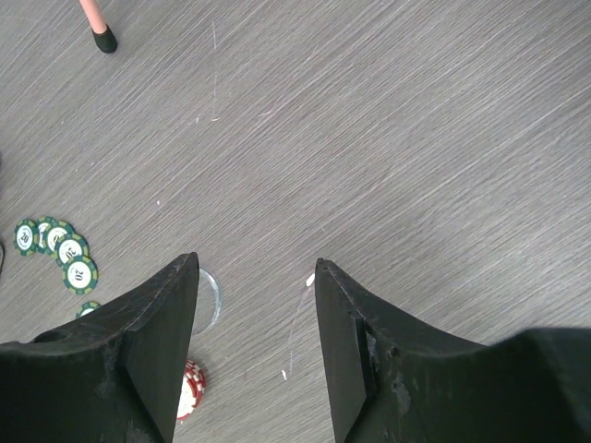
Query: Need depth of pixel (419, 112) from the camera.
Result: about 321 mm
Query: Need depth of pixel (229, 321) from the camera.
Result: about 350 mm
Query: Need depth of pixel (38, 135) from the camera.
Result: about 416 mm
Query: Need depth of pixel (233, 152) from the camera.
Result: about 358 mm
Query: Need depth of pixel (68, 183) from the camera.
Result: about 402 mm
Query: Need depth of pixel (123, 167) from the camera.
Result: about 386 mm
